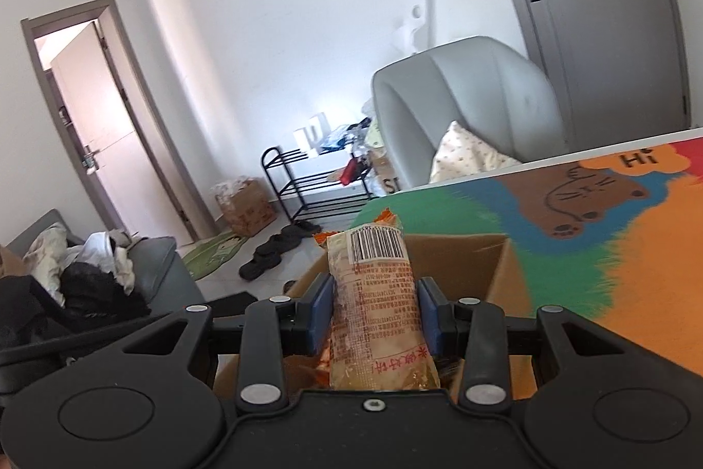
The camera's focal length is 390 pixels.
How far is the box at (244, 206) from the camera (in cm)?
264.2
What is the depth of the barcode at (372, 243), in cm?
14.9
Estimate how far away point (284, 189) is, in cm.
244.9
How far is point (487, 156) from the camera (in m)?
0.90
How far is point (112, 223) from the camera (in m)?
2.01
